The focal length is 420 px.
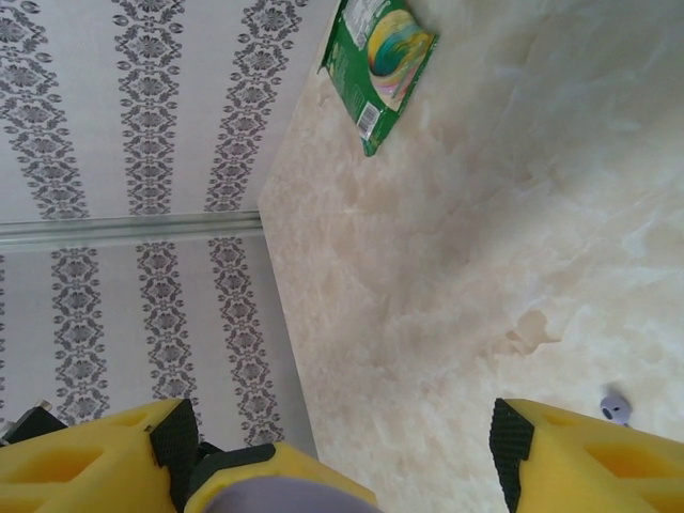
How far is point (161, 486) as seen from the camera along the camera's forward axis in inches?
3.07

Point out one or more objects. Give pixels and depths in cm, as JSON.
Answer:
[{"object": "packet", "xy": [379, 64], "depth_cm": 37.9}]

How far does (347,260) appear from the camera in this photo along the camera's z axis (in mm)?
535

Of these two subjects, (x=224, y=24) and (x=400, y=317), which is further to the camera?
(x=224, y=24)

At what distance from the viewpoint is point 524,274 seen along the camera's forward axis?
0.297m

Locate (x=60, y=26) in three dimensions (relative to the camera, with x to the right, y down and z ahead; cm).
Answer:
(-29.5, -24.6, 43.5)

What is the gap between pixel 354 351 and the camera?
545 mm

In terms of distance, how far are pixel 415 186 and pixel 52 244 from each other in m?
0.670

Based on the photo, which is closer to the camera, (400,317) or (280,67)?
(400,317)

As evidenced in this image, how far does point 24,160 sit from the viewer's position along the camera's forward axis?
0.587 meters

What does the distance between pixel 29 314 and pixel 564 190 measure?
0.784 meters

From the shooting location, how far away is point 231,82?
0.563 m

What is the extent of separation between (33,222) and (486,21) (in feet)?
2.513

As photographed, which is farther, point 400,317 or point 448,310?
point 400,317

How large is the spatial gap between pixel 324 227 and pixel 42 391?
1.669ft

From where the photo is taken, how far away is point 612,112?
0.762 ft

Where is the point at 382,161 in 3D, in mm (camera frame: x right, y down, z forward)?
(42, -104, 442)

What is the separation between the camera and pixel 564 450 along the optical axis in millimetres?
66
